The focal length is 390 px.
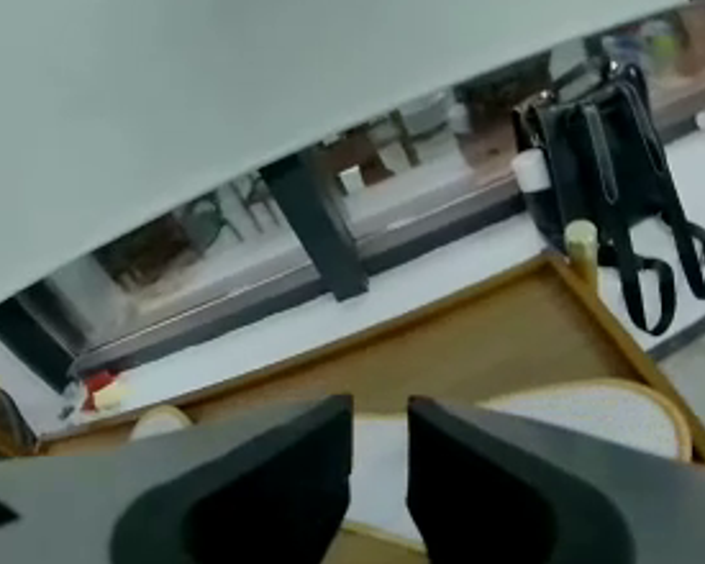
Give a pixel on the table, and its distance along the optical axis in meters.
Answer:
(444, 339), 0.324 meters

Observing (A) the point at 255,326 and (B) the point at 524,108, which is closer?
(B) the point at 524,108

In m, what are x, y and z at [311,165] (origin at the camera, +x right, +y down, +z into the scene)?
(-0.078, -0.215, 0.694)

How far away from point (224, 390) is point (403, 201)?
2.335 feet

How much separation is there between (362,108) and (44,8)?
21.26 inches

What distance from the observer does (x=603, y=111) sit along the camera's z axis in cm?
51.4

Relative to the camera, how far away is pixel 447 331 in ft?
1.075

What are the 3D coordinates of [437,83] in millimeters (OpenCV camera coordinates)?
(134, -313, 551)

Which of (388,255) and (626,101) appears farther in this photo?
(388,255)

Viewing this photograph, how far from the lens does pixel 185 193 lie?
632 millimetres

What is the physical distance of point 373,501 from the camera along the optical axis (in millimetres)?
254

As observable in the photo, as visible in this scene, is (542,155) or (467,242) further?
(467,242)

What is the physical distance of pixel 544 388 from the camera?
10.12 inches

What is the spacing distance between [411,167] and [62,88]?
0.814 metres

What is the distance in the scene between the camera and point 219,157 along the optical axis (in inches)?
23.58

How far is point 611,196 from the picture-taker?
0.554 m

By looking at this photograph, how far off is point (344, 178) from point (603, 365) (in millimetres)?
832

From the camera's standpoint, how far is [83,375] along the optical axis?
3.338ft
